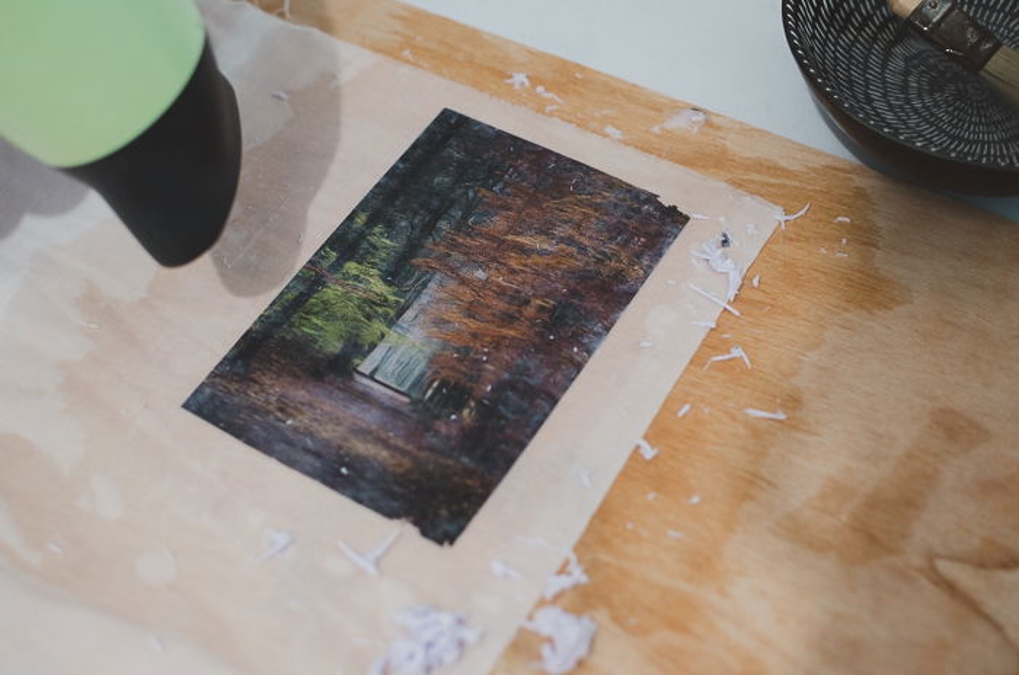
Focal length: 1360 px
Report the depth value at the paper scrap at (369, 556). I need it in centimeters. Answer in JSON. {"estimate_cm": 41.5}
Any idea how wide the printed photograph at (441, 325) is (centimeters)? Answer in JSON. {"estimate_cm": 9.5}
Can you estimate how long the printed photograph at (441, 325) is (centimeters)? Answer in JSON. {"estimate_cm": 14.6}
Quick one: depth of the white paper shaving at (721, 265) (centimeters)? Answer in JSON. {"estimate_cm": 46.6}
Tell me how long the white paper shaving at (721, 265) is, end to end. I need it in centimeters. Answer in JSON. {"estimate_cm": 2.1}
